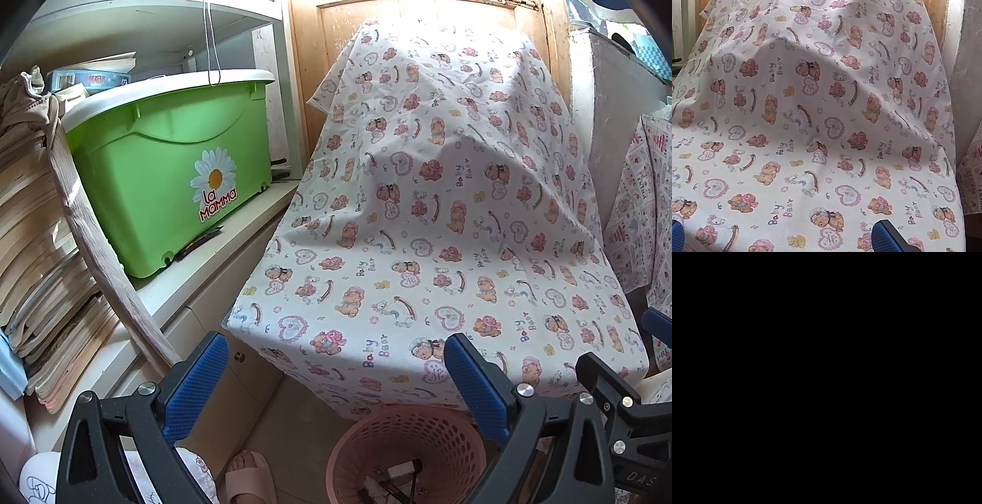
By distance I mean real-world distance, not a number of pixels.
Straight-line distance, point (x=839, y=61) to point (x=694, y=226): 28.9 centimetres.
Straight-line distance, point (x=788, y=118) to point (x=954, y=242): 30.1 centimetres.
Straight-line distance, point (x=792, y=31) to point (x=772, y=210): 26.3 centimetres.
